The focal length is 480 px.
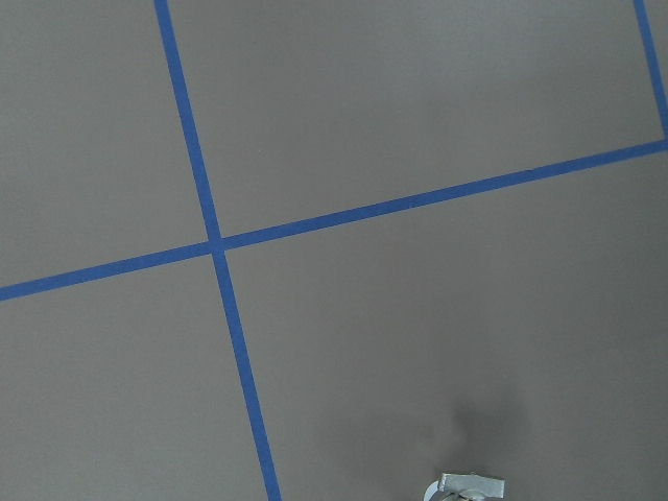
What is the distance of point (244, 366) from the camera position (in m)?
0.384

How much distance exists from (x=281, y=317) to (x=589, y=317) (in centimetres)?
26.4

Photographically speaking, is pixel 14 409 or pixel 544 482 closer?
pixel 14 409

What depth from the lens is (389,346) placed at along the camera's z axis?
39.7 cm

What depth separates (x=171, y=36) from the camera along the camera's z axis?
38.2 cm

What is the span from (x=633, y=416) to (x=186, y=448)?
14.91 inches

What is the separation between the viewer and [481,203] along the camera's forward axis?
0.408 m

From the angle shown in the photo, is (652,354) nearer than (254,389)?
No

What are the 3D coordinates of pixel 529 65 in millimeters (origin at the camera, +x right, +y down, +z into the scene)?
(168, -161, 416)

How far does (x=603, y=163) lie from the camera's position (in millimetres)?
422

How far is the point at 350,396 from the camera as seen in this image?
1.290 feet

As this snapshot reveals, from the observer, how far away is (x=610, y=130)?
42.3 cm

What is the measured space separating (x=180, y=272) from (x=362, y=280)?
145 mm

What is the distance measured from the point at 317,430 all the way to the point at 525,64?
35.4cm

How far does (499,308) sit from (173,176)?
287 millimetres

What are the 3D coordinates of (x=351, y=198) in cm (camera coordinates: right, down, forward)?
(1.4, -4.4, 39.6)

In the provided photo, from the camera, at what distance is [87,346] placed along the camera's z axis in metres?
0.371

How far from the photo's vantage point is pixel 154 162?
1.243 feet

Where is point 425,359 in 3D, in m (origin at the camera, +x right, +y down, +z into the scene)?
(0.076, 0.088, 0.401)

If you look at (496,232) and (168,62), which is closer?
(168,62)

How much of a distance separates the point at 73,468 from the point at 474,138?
41.3cm
